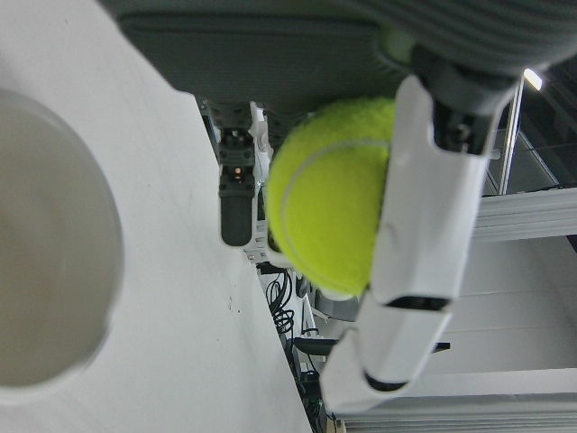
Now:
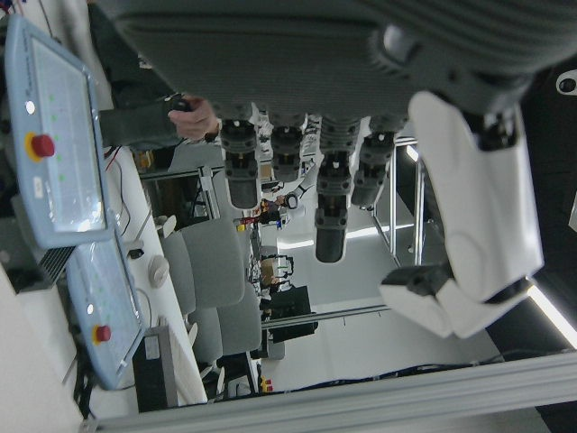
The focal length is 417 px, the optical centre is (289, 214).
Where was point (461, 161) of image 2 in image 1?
moved
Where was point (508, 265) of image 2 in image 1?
moved
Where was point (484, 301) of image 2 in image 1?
on the gripper
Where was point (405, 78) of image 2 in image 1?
on the gripper
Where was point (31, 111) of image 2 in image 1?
out of view
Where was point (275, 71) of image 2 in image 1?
on the gripper
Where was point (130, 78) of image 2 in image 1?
out of view
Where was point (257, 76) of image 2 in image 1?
on the gripper
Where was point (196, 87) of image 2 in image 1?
on the gripper
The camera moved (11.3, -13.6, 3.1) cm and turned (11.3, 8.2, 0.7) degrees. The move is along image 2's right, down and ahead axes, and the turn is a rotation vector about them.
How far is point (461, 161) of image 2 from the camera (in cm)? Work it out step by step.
Same point in image 1: it moved, so can't triangulate
Depth: about 8.9 cm
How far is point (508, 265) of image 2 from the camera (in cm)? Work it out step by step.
Same point in image 1: it moved, so can't triangulate
Depth: about 10.4 cm
